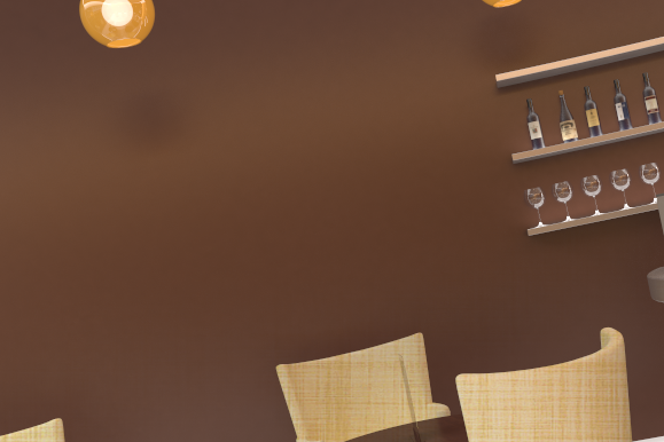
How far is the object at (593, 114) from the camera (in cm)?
567.2
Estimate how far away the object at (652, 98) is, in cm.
561.2
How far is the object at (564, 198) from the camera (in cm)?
569.9
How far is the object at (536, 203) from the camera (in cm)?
571.3
